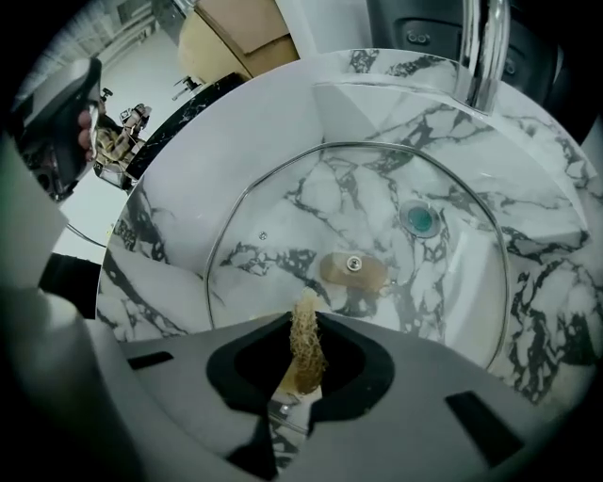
the depth at the point at x=221, y=157? In inches, please. Use a full sentence.

Along the camera's viewing axis, the point at x=221, y=157 is 5.2 inches out.

Can the camera see the sink right now?

Yes

Estimate depth: the point at x=198, y=267. In inches, please. Use a full sentence.

Seen from the camera, the point at x=198, y=267 lies at a depth of 7.3 inches.

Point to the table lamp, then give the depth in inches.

I don't see any table lamp in this image.

